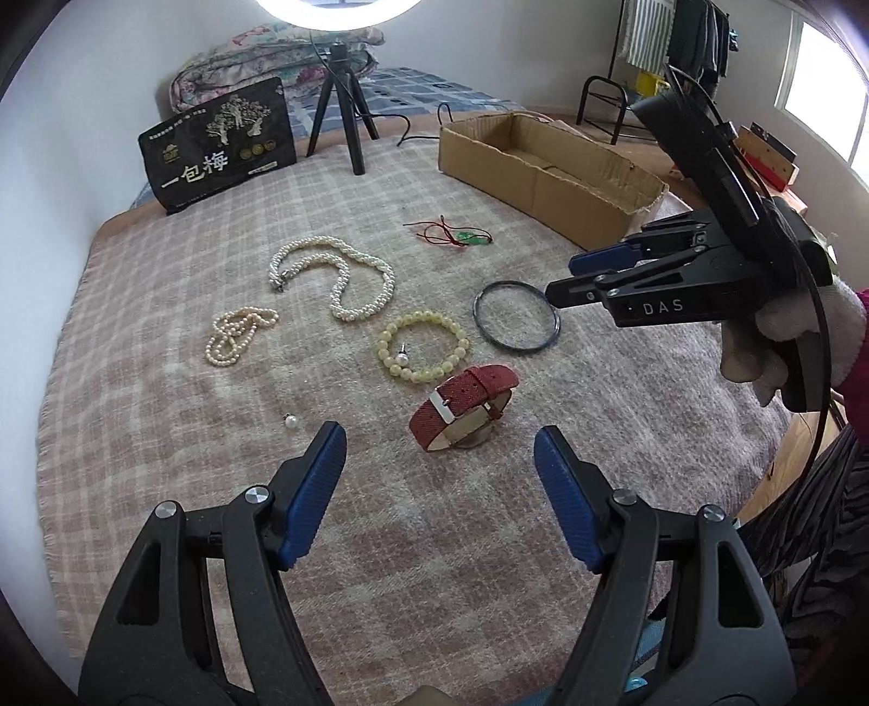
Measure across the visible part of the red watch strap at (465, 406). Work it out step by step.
Physical size ~ 6.0 cm
Edges: (427, 451), (501, 365)
Size in the image = sqrt((501 - 427)**2 + (451 - 365)**2) = 113 px
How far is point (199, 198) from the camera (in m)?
0.370
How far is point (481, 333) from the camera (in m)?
0.242
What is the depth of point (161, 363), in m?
0.211
